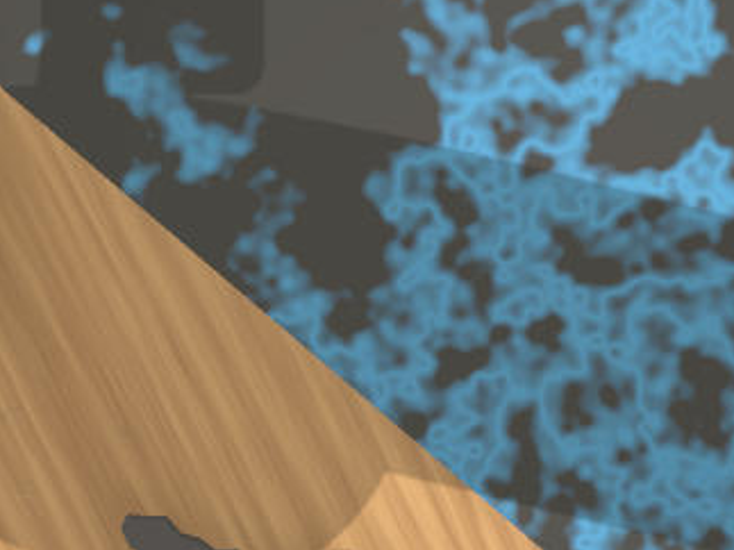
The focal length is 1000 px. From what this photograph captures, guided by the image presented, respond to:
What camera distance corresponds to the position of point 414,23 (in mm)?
168

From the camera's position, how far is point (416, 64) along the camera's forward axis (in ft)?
0.56

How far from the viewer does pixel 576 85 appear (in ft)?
0.56

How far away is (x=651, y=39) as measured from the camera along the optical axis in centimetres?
16.8

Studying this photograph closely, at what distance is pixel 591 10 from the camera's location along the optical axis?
16.8cm

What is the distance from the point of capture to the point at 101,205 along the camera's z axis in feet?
0.57

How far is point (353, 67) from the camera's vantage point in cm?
16.9
